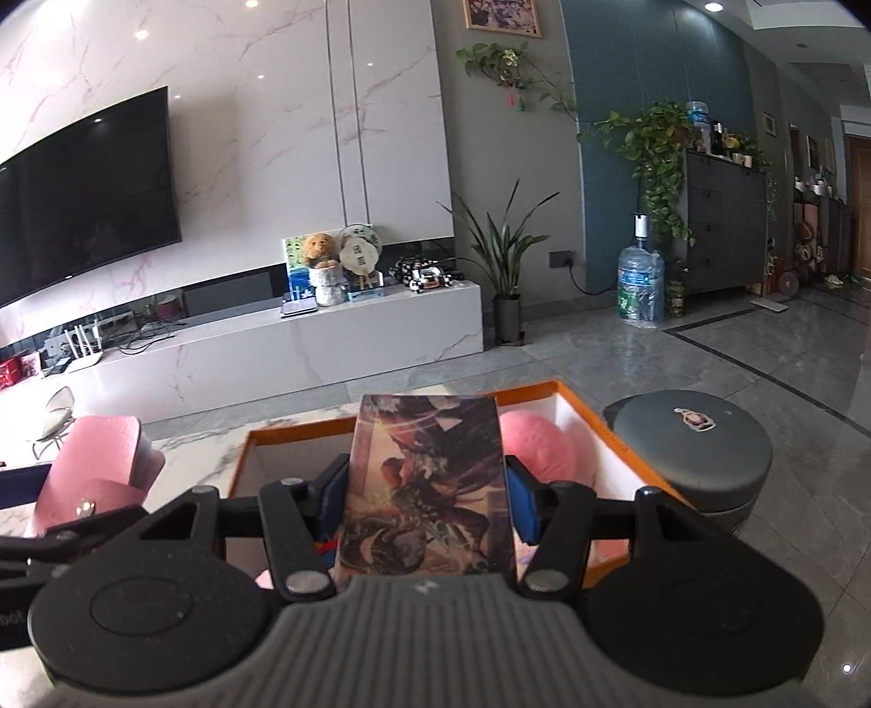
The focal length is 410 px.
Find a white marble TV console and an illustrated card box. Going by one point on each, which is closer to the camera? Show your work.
White marble TV console: at (283, 348), depth ≈ 151.5 cm
Illustrated card box: at (427, 478), depth ≈ 12.3 cm
Comparison: 12.3 < 151.5
Closer: illustrated card box
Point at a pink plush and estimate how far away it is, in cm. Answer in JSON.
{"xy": [535, 450], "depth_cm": 28.6}
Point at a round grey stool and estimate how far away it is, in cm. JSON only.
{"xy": [703, 451], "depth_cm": 40.7}
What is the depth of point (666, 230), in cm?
193.5
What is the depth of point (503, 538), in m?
0.11
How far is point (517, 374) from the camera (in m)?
1.56
